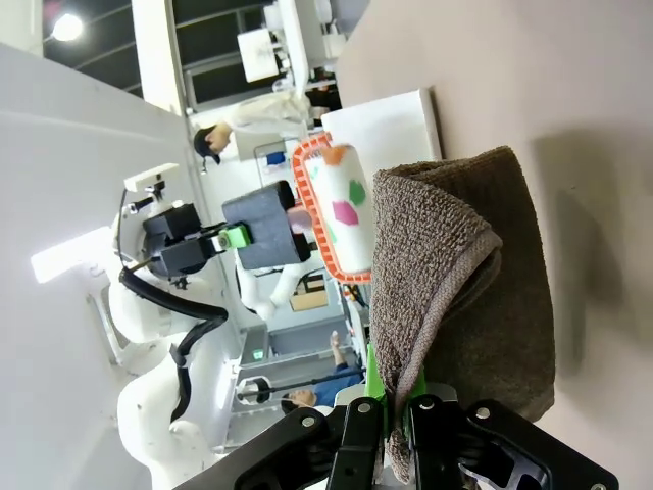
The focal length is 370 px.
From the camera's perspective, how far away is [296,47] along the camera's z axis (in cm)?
139.4

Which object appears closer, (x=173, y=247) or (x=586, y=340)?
(x=586, y=340)

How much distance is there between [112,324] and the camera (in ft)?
8.071

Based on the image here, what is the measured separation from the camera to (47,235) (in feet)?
6.357

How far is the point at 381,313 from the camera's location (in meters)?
0.120

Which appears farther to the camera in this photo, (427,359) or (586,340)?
(586,340)

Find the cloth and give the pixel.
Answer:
(459, 307)

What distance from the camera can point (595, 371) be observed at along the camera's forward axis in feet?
0.508

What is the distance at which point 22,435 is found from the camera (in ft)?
4.177

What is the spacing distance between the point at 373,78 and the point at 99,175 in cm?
307.2

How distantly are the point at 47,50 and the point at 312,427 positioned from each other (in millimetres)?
6321

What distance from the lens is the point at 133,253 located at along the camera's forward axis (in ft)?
1.413

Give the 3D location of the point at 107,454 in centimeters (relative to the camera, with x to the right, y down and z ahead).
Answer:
(-141.4, 131.3, 193.4)

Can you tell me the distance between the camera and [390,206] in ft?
0.401

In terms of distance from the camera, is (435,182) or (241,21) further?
(241,21)

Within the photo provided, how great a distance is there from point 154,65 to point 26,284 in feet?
15.844

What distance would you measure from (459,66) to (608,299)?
187 millimetres

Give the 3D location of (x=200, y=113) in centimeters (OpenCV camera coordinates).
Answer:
(-200.5, -237.0, 567.1)
